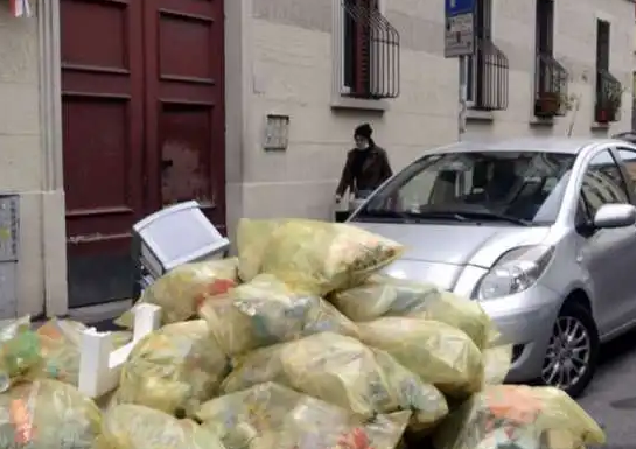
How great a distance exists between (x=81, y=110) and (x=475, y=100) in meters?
7.77

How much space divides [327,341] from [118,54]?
467cm

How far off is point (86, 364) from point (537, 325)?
2.44m

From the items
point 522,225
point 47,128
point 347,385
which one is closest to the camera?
point 347,385

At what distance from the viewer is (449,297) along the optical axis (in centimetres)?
485

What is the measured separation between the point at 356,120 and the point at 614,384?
5565mm

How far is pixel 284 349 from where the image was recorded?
4.31 m

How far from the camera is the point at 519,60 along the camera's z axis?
15278mm

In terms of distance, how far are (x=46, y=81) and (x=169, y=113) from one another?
5.38 feet

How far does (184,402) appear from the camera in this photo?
14.5ft

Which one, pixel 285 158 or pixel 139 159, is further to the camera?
pixel 285 158

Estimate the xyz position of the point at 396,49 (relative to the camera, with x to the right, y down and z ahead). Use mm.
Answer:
(974, -2181, 11509)

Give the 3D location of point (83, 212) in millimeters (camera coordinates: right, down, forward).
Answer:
(-1977, -99, 7823)

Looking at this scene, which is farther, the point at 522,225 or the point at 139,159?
the point at 139,159

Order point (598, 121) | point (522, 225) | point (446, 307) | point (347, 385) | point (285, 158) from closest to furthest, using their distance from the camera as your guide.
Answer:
point (347, 385)
point (446, 307)
point (522, 225)
point (285, 158)
point (598, 121)

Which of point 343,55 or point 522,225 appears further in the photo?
point 343,55

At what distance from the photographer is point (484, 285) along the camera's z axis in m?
5.25

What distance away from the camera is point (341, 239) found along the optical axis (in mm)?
4761

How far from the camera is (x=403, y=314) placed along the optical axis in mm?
4801

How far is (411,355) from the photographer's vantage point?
4452 mm

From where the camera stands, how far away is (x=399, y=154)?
39.1ft

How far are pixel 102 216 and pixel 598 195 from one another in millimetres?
4126

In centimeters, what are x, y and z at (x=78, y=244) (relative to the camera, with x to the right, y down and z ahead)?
(-201, 17, 780)
